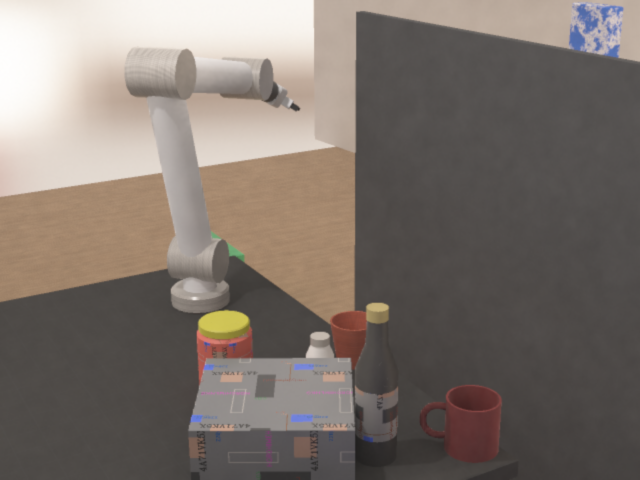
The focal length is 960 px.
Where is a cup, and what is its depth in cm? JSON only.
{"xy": [349, 334], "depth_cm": 159.3}
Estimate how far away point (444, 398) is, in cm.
209.0
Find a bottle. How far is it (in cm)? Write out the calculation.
Pixel: (376, 393)
Edges: (376, 303), (376, 466)
Size in the image = 466 - 303 = 163 px
True size ≈ 23.6 cm
Depth = focal length * true size / size in the image = 960 * 23.6 / 163 = 139.0 cm
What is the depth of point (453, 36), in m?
1.84
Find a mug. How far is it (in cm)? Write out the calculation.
Pixel: (466, 426)
Edges: (457, 459), (461, 386)
Size in the image = sqrt((461 - 457)^2 + (459 - 386)^2) = 73 px
True size ≈ 10.5 cm
Depth = focal length * true size / size in the image = 960 * 10.5 / 73 = 138.1 cm
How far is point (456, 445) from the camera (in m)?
1.36
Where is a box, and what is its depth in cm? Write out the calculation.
Pixel: (274, 420)
Edges: (191, 418), (354, 418)
Size in the image = 354 - 191 = 163 px
True size ≈ 21.9 cm
Depth = focal length * true size / size in the image = 960 * 21.9 / 163 = 129.0 cm
